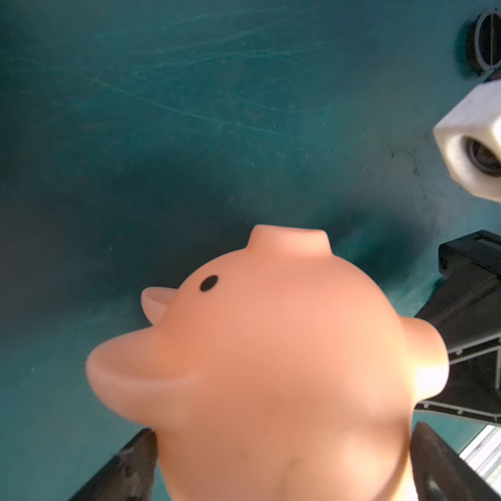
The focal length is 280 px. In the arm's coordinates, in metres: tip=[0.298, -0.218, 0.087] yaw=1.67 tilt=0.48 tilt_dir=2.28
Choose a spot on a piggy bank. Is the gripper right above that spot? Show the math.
Piggy bank: pixel (276, 374)
Going straight down, the gripper lands at: (282, 419)
Error right in the image ≈ -0.007 m
Error up in the image ≈ 0.024 m
Image right, in the arm's axes = (cos(yaw), sin(yaw)) = (cos(1.67), sin(1.67)) = (-0.099, 0.995)
Image up, in the arm's axes = (-sin(yaw), cos(yaw)) = (-0.995, -0.099)
Move = error right · image right + error up · image up = -0.007 · (-0.099, 0.995) + 0.024 · (-0.995, -0.099) = (-0.023, -0.009) m
New position = tip + move = (0.298, -0.218) + (-0.023, -0.009) = (0.275, -0.227) m
Distance to move = √((-0.023)² + (-0.009)²) = 0.025 m
Lined up (within 0.02 m)? 0.025 ≥ 0.02, so no
